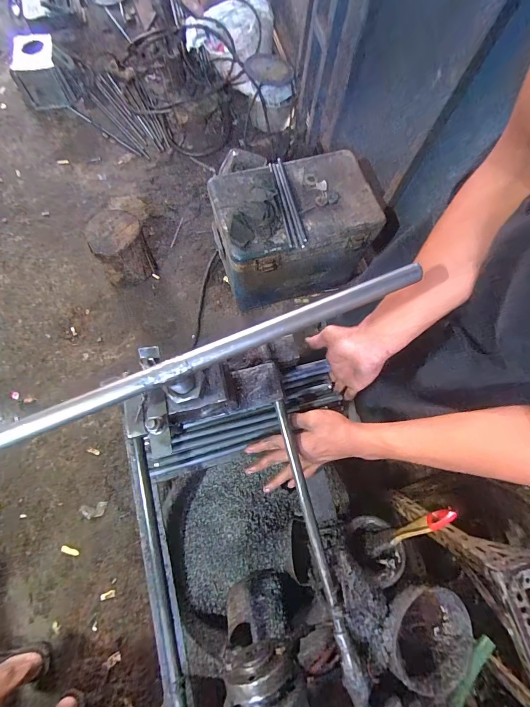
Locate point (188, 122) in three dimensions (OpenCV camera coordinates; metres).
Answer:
(-0.365, -1.108, 1.557)

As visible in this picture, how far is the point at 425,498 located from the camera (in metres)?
1.07

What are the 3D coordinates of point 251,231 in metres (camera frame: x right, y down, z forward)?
(-0.040, -0.356, 0.950)

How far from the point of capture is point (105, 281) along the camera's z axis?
4.247ft

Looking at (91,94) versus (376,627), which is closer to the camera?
(376,627)

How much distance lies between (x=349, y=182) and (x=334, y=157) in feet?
0.37

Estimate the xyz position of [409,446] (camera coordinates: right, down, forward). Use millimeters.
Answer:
(177, 114, 398)

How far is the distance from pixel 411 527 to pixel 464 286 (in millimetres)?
316

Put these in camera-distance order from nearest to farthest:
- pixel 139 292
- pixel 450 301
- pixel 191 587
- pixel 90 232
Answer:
pixel 450 301 → pixel 191 587 → pixel 90 232 → pixel 139 292

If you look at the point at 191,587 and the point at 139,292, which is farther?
the point at 139,292

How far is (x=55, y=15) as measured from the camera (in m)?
1.75

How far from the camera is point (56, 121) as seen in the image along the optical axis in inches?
62.25

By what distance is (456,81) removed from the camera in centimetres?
73.3

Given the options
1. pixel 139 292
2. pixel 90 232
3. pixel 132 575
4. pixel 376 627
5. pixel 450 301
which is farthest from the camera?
pixel 139 292

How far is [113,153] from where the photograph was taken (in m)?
1.50

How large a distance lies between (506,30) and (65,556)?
173.8 centimetres

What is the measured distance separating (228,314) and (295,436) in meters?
0.89

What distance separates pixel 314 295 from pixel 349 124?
2.583ft

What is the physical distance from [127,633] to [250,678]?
0.89 metres

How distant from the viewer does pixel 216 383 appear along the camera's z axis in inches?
14.10

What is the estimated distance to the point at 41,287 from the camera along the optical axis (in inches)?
51.16

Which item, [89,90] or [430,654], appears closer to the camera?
[430,654]

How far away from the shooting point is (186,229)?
1.41m
